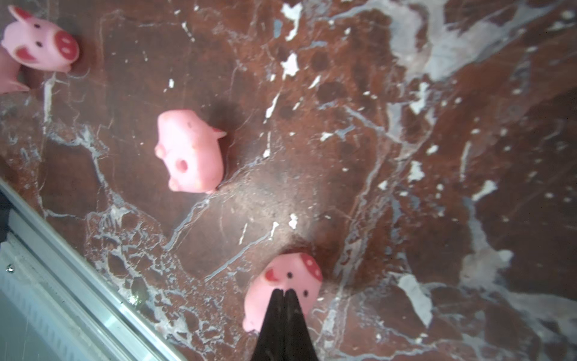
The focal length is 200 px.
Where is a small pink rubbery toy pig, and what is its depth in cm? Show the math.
Position in the image: (187, 148)
Opposite edges: (186, 191), (192, 111)
Size in pixels = √((192 − 186)² + (191 − 111)²) = 80 px
True size ≈ 4.2 cm
Depth = focal length × true size / size in pixels = 200 × 4.2 / 80 = 10.5 cm
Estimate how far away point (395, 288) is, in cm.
10.8
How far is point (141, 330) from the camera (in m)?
0.180
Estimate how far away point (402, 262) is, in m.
0.106
